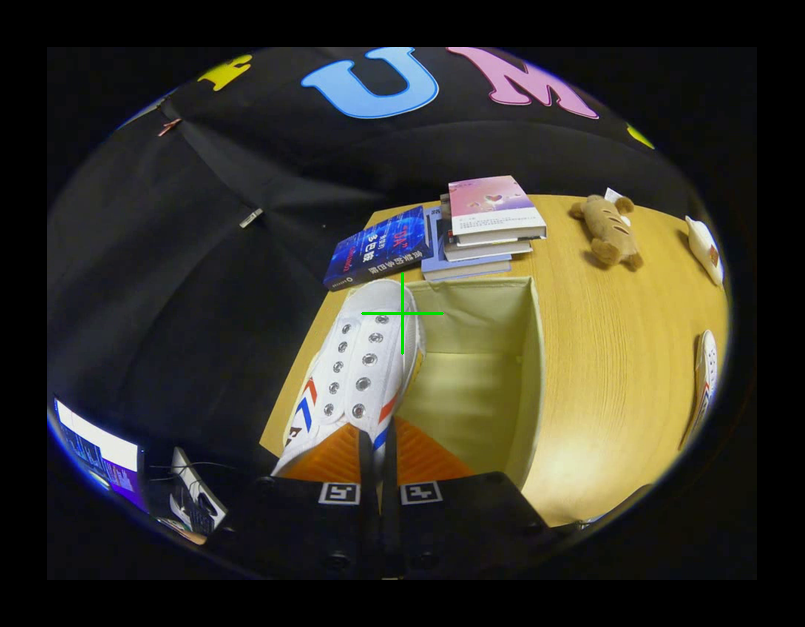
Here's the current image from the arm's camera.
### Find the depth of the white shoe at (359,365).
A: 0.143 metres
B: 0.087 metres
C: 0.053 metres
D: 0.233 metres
A

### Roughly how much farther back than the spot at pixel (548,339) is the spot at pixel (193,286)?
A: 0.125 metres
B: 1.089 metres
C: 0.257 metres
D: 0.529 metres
C

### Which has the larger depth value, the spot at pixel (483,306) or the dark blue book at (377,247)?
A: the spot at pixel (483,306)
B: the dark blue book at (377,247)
B

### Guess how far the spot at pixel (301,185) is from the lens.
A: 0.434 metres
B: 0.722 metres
B

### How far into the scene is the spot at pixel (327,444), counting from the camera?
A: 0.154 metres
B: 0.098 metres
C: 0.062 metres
B

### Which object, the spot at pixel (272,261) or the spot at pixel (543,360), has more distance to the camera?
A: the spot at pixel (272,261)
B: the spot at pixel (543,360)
A

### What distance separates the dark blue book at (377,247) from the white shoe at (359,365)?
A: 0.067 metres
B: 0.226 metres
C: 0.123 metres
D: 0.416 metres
D

